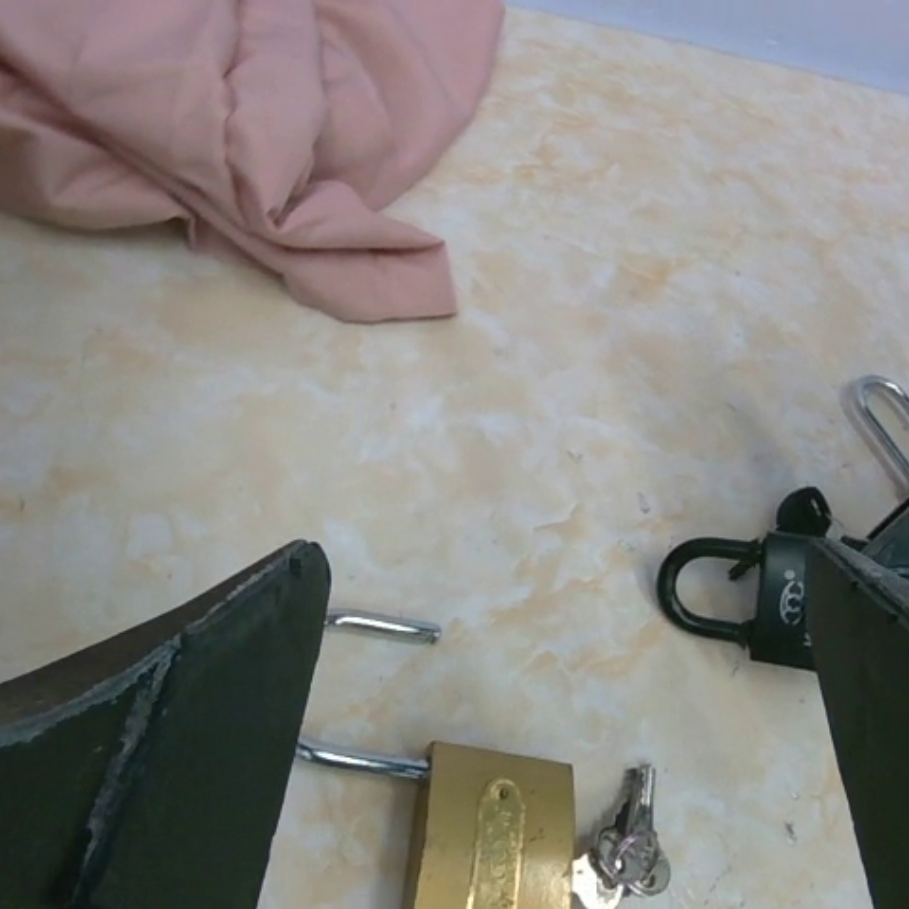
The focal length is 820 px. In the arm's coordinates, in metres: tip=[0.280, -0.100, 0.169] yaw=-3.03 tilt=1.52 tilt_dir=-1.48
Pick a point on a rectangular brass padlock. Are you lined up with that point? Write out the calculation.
Rectangular brass padlock: pixel (497, 834)
Going straight down, the gripper lands at: (392, 783)
Error right in the picture ≈ 0.033 m
Error up in the picture ≈ -0.015 m
Picture right, in the arm's axes = (cos(yaw), sin(yaw)) = (cos(-3.03), sin(-3.03)) = (-0.994, -0.111)
Picture up, in the arm's axes = (-sin(yaw), cos(yaw)) = (0.111, -0.994)
Move = error right * picture right + error up * picture up = 0.033 * (-0.994, -0.111) + (-0.015) * (0.111, -0.994) = (-0.034, 0.011) m
Target = tip + move = (0.280, -0.100) + (-0.034, 0.011) = (0.246, -0.089) m
Distance to move = sqrt((-0.034)^2 + 0.011^2) = 0.036 m
Lined up (within 0.02 m)? 0.036 >= 0.02, so no
